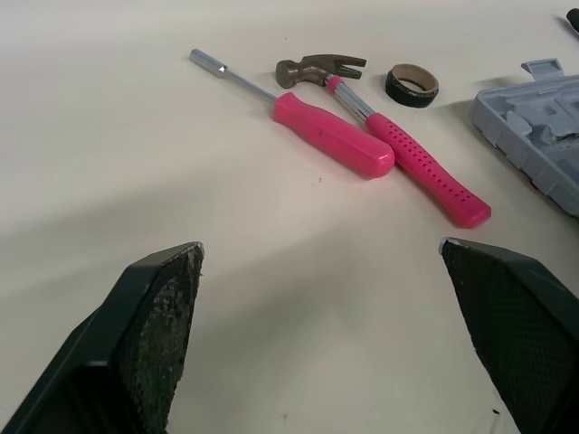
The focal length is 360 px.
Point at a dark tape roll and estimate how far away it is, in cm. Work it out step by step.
Pixel: (403, 72)
Edge pixels: (387, 76), (435, 95)
Size in pixels = sqrt((435 - 387)^2 + (95 - 76)^2) = 52 px
Physical size ≈ 3.8 cm
Distance = focal length * physical size / size in pixels = 360 * 3.8 / 52 = 26.3 cm
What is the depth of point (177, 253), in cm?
8.4
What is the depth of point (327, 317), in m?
0.15
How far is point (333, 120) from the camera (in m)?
0.22
